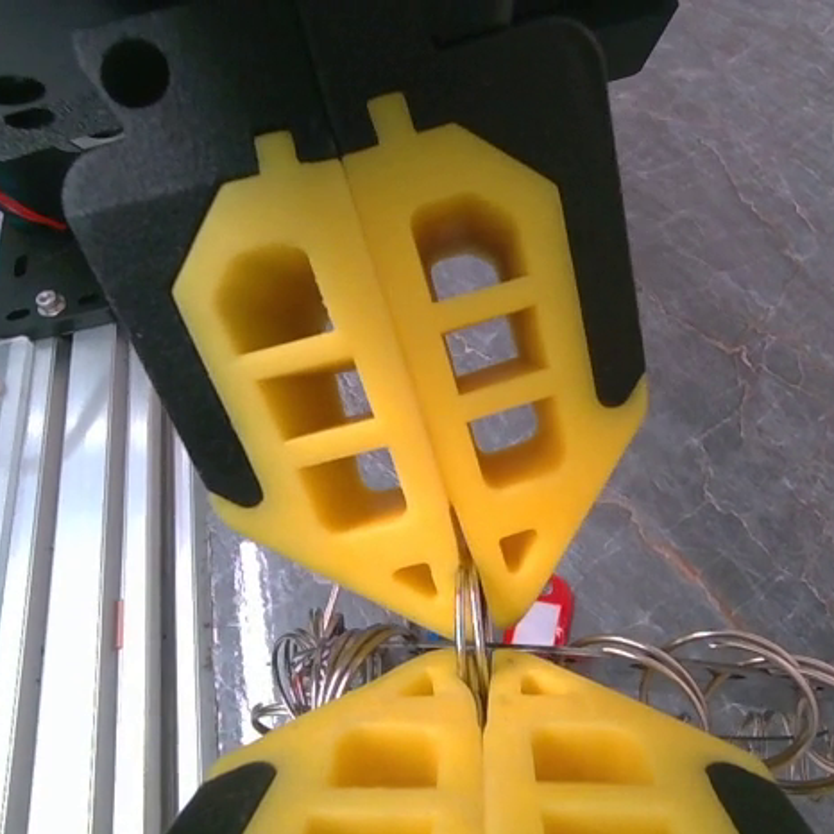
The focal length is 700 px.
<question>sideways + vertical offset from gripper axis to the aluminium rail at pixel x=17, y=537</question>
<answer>197 mm to the left and 97 mm down.</answer>
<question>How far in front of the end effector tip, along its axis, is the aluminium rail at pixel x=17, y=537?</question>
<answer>170 mm.</answer>
